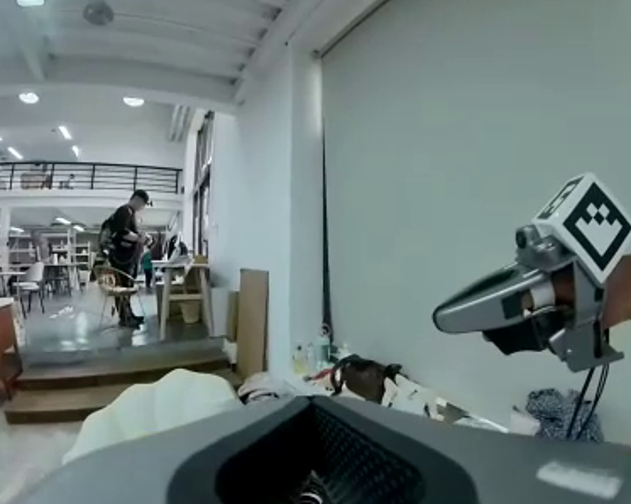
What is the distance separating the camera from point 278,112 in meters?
1.743

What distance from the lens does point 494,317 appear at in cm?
19.6

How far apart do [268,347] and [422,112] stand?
1.758 metres

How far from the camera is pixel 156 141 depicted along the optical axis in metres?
5.688

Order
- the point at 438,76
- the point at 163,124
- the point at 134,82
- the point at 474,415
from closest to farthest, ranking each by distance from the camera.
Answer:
1. the point at 474,415
2. the point at 438,76
3. the point at 134,82
4. the point at 163,124

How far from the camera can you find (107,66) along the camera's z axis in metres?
1.696

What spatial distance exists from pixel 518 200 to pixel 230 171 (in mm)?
2599

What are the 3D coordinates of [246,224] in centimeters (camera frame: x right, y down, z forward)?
(-61.8, -25.6, 224.0)

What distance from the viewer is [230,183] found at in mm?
2675

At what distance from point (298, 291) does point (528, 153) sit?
1344 millimetres

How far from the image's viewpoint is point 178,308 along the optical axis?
10.124 ft

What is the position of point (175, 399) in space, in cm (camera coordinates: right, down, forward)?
(-67.8, 70.9, 101.4)

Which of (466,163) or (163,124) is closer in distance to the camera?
(466,163)

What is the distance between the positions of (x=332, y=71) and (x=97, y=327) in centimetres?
351.0

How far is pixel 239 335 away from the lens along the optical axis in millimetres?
2211

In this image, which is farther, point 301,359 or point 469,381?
point 301,359

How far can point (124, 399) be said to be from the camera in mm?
956

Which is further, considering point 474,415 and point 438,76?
point 438,76

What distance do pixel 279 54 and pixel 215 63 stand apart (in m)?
0.789

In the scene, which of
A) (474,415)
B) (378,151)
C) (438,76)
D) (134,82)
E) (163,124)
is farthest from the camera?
(163,124)

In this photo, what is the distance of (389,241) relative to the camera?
4.152 ft

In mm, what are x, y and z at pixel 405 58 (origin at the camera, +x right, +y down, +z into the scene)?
(467, -1010, 1139)

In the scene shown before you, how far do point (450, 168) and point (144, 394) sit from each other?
1775mm
